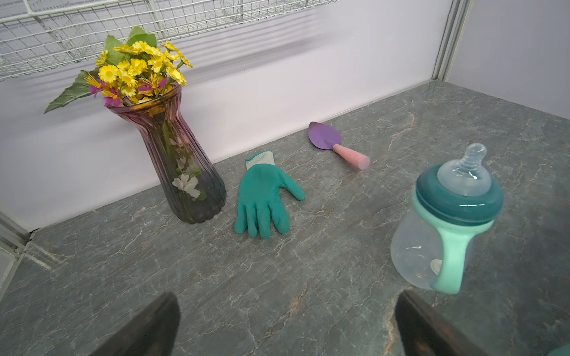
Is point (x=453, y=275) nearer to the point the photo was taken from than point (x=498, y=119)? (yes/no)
Yes
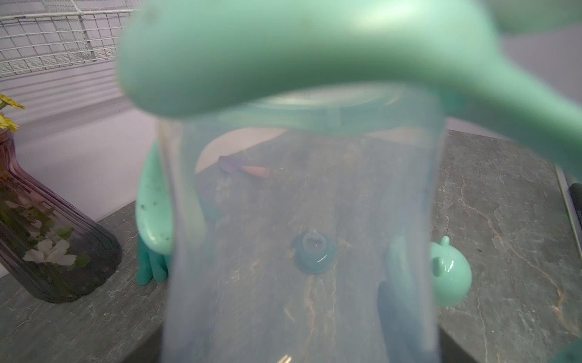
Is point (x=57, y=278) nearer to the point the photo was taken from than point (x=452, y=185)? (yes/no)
Yes
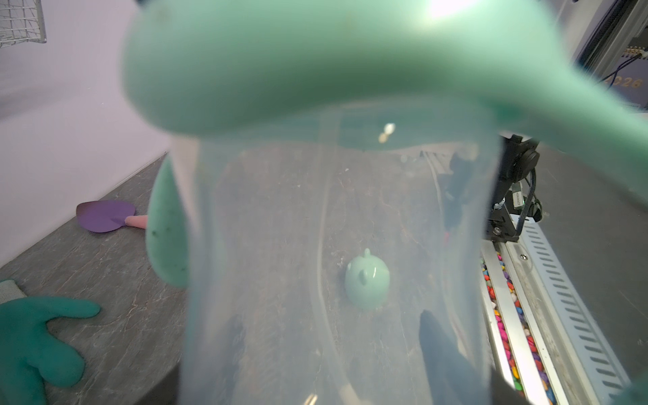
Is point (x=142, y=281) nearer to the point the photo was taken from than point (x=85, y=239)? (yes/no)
Yes
